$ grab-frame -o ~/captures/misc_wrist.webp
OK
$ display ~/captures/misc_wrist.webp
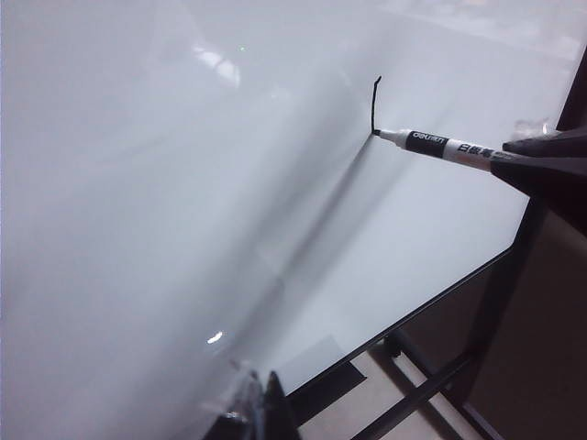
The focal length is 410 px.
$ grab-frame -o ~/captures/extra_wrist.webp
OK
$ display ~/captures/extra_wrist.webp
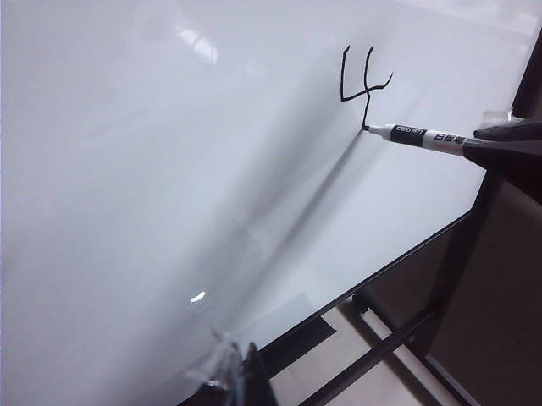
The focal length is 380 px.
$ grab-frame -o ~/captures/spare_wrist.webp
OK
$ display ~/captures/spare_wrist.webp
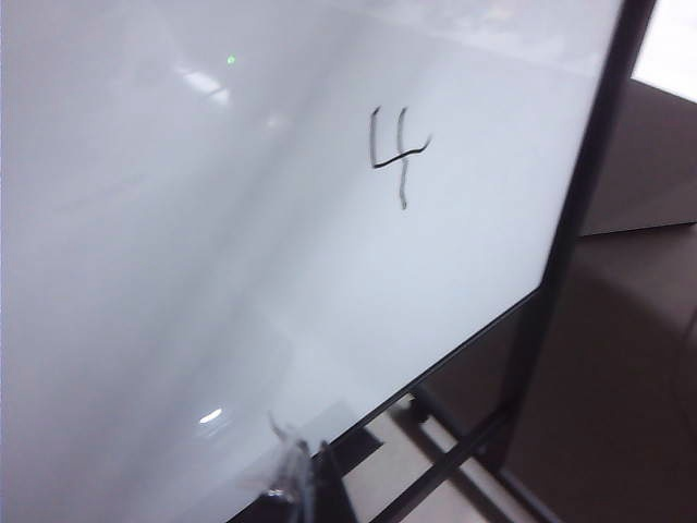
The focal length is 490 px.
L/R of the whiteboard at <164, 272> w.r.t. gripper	Left.
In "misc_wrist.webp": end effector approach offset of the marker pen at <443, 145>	21.1 centimetres.
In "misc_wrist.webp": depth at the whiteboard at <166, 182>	24.6 centimetres.
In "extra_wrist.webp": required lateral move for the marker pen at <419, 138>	Right.
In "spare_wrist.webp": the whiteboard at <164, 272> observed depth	28.6 centimetres.
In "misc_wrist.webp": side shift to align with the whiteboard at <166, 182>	7.2 centimetres left.
